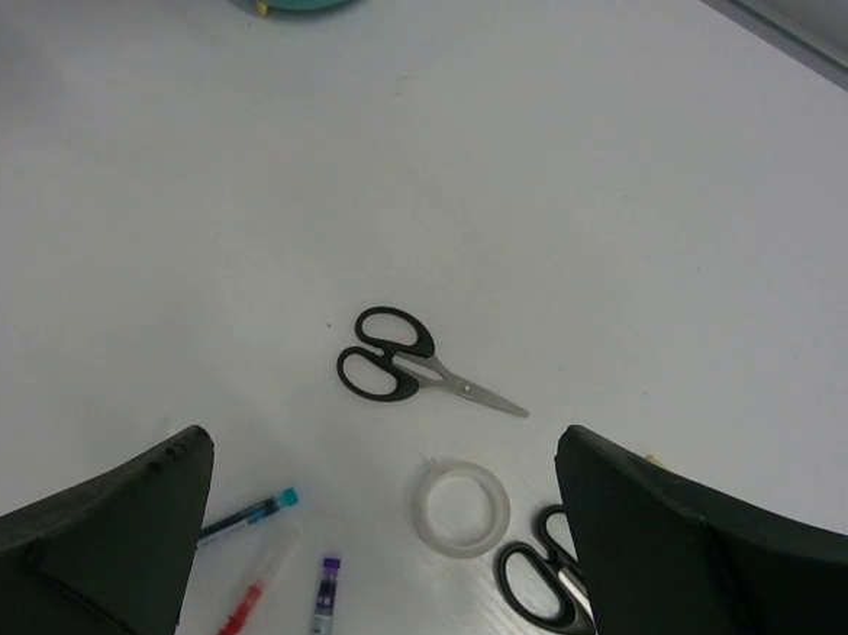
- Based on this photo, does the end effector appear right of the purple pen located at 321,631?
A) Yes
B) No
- A
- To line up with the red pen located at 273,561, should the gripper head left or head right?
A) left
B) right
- A
